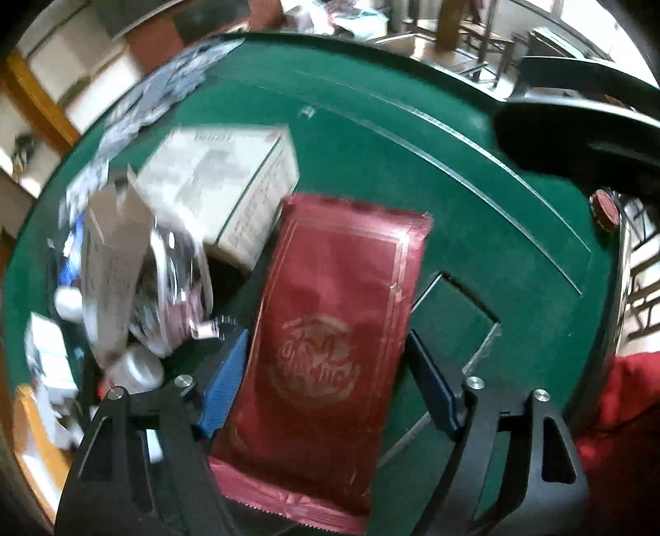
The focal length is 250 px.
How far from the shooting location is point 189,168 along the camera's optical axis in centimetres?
12.2

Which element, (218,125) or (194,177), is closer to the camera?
(194,177)

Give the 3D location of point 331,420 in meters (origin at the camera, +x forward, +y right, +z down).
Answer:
(0.096, 0.001, 0.065)

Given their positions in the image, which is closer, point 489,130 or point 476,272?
point 476,272

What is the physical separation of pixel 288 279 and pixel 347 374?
50mm

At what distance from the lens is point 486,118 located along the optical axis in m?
0.183

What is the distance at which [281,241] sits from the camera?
122 mm

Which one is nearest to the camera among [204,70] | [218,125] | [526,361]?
[526,361]

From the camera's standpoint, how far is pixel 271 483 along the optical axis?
8.6 centimetres

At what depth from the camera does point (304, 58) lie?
0.250 meters

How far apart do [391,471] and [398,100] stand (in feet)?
0.941

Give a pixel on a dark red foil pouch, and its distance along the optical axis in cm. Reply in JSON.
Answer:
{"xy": [330, 330], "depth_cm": 10.7}

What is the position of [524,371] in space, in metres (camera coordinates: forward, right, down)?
(0.110, 0.118, 0.061)

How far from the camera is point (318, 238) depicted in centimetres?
11.9

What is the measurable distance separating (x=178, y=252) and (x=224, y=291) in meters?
0.045

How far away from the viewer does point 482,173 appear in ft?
0.524

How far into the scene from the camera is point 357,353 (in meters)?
0.103

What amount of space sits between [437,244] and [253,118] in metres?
0.197
